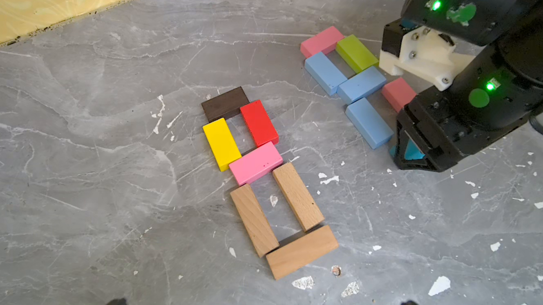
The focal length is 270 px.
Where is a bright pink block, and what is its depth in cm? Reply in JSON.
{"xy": [398, 92], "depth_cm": 35.8}
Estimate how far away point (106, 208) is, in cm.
32.8
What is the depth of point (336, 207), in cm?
31.5
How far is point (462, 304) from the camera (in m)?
0.269
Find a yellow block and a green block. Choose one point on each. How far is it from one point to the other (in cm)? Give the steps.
Yellow block: pixel (218, 133), depth ≈ 34.7 cm
Green block: pixel (351, 50), depth ≈ 38.4 cm
Gap in the image plane ≈ 21.3 cm
Depth gap = 38.4 - 34.7 = 3.7 cm
Distance = √(gap in the image plane² + depth gap²) = √(21.3² + 3.7²) = 21.6 cm
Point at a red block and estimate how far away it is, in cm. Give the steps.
Location: (253, 112)
Opposite edges: (250, 103), (268, 142)
Size in the image = √((268 - 250)² + (142 - 103)²) = 43 px
True size ≈ 5.7 cm
Depth = focal length · true size / size in the image = 270 · 5.7 / 43 = 35.8 cm
